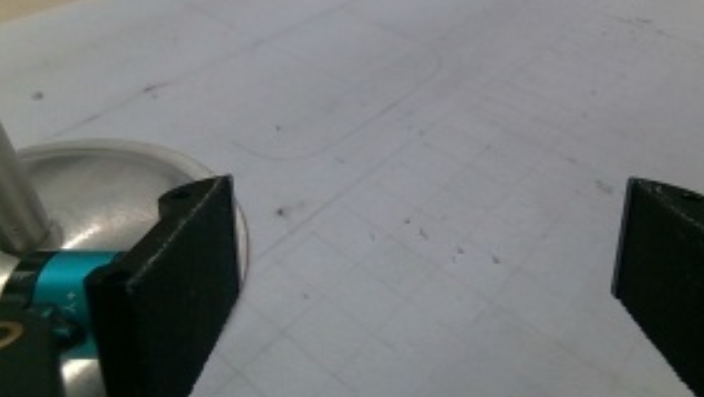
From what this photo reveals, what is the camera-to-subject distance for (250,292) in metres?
0.203

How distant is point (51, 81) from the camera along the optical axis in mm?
300

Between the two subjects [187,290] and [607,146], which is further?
[607,146]

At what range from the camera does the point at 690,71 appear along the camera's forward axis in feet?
1.089

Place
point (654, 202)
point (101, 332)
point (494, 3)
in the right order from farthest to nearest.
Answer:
point (494, 3) > point (654, 202) > point (101, 332)

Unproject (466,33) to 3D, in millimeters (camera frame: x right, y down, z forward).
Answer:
(76, -110, 357)

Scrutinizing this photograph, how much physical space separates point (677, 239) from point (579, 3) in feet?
1.219

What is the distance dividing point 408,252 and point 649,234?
132mm

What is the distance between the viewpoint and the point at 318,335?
0.191m

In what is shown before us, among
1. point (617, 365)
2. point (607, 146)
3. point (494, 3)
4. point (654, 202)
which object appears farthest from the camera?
point (494, 3)

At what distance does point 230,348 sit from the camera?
0.611ft

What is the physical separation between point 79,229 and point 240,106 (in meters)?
0.109

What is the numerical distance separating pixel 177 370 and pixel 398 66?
0.888 ft

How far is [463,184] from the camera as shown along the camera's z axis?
24.9 centimetres

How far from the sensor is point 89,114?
280 millimetres

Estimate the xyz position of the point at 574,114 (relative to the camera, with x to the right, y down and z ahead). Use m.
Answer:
(0.122, -0.046, 0.293)

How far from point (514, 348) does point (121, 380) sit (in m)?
0.148

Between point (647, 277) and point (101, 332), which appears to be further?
point (647, 277)

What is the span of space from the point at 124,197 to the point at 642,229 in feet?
0.642

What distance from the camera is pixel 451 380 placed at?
17.9cm

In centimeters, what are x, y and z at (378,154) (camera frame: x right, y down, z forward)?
(1.3, -2.1, 26.3)

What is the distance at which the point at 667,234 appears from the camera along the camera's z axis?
8.7 centimetres

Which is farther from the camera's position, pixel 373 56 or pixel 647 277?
pixel 373 56
